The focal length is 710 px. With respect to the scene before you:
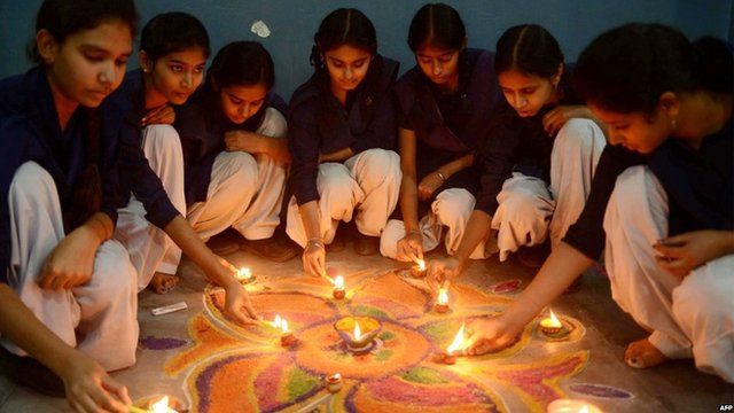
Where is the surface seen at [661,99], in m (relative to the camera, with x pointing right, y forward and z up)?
(0.91, 2.19, 0.33)

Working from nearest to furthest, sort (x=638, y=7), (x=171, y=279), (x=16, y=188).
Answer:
(x=16, y=188), (x=171, y=279), (x=638, y=7)

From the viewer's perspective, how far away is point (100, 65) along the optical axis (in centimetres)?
238

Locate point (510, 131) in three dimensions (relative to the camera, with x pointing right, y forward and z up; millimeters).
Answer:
(708, 3498, 369)

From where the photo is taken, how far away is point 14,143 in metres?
2.32

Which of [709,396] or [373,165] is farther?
[373,165]

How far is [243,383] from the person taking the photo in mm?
2518

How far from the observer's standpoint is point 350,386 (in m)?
2.50

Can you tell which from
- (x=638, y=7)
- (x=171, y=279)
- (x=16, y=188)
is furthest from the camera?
(x=638, y=7)

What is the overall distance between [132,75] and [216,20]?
1092mm

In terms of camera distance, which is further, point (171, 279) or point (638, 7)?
point (638, 7)

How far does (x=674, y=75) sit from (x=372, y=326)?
1393 mm

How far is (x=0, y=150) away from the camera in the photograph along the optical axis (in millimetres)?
2283

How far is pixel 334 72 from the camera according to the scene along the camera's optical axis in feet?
11.5

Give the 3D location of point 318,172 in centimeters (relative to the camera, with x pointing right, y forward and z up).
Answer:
(-26, 376, 18)

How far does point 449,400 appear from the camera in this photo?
2408 millimetres

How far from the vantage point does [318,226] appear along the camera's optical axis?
3.56 m

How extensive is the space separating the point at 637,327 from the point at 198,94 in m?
2.40

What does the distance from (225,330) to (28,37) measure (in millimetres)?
2516

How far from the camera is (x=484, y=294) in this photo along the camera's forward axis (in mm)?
3320

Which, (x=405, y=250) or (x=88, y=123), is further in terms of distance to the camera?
(x=405, y=250)

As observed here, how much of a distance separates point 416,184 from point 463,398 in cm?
157

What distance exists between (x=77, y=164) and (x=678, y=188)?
210cm
